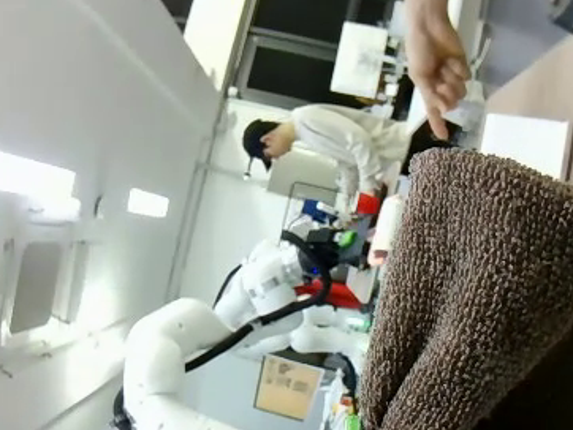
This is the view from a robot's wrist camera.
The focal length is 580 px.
What distance is the cloth at column 551, row 313 from the camera at? I need it in m. Digits only.

0.11

How far back from the lens is pixel column 100, row 377? I need it in m. Digits only.

4.24

So how far away from us is pixel column 72, row 271 in this picture? I need it in m. Digits only.

3.45

Does pixel column 22, row 30 appear closer to the camera than pixel column 75, row 27 in this picture?

yes

what depth is pixel column 301, row 38 at
I need it in m. Digits only.

6.42

